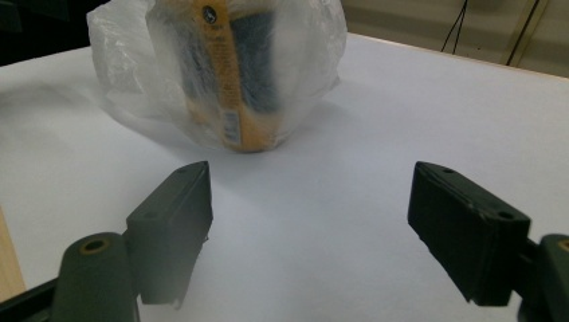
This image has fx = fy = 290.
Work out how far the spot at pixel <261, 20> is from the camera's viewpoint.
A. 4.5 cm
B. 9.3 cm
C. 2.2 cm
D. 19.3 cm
D
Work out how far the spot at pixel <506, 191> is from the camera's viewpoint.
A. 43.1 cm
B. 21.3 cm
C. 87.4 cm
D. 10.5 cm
B
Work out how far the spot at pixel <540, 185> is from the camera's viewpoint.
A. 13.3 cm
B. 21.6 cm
B
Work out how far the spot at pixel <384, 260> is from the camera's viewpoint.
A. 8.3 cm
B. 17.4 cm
B
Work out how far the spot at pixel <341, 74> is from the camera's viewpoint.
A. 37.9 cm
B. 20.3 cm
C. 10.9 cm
A
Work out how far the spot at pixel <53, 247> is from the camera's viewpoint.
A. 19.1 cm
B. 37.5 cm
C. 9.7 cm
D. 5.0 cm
A
